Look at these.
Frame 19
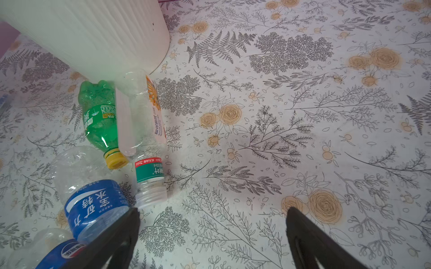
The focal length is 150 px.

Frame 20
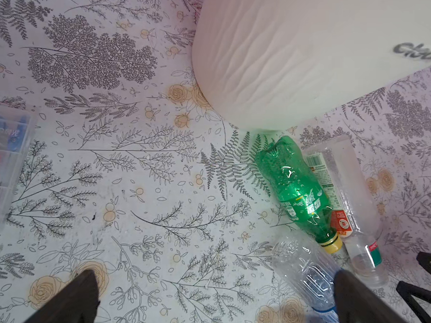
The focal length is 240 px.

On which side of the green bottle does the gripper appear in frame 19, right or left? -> right
